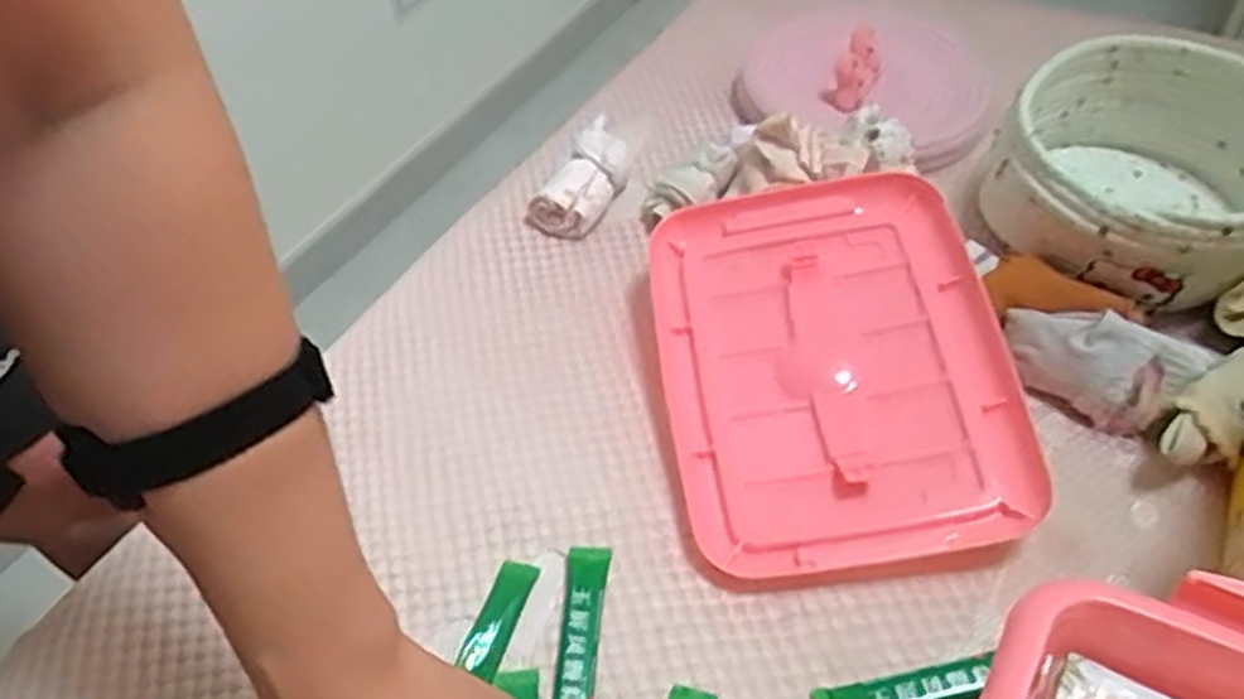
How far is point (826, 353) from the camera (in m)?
0.594
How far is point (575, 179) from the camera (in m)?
0.717
